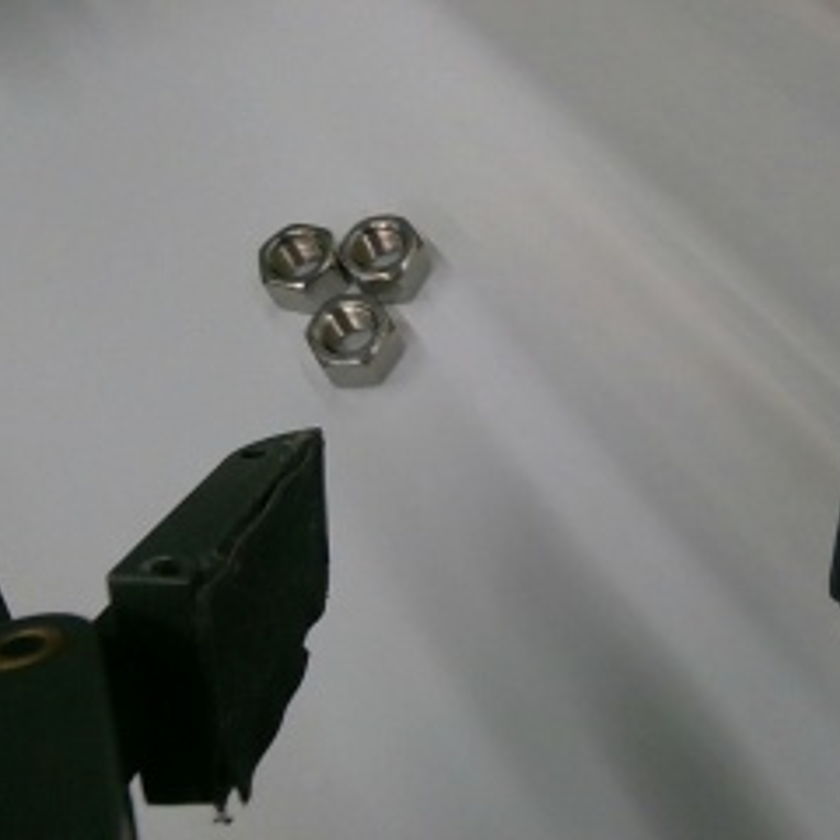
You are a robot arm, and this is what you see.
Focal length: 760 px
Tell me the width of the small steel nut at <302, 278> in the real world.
2.0 cm
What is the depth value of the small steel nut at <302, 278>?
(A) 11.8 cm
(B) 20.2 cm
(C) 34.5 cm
(B) 20.2 cm
